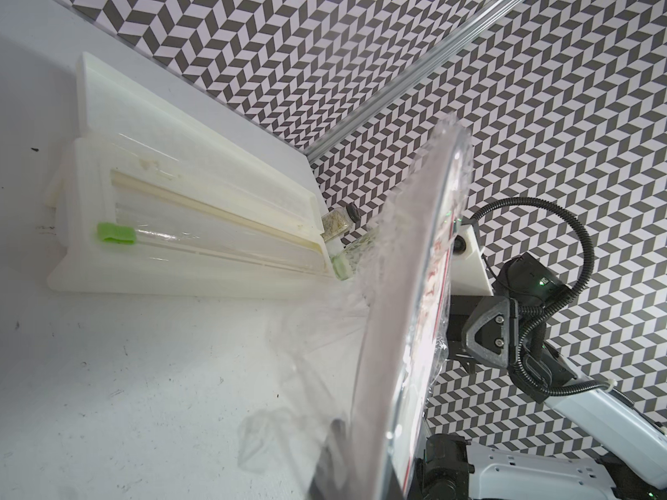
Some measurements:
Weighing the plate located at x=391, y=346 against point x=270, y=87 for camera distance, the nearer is the plate located at x=391, y=346.
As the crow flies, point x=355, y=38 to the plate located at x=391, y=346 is 28 inches.
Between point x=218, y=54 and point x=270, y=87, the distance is 5 inches.
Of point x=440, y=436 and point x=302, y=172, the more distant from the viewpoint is point x=302, y=172.
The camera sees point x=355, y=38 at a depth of 24 inches.
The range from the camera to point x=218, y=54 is 20 inches.
